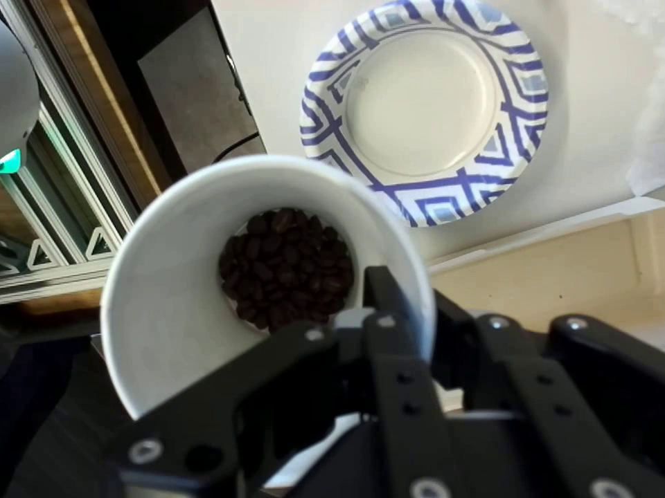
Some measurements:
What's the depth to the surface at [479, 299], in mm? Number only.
451

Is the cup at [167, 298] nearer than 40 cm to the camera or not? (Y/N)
Y

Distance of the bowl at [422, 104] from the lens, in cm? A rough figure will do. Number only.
34

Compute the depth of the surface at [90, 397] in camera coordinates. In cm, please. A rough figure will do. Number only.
185

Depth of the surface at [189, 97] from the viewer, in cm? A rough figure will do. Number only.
119

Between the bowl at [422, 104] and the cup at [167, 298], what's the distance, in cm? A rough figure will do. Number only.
24

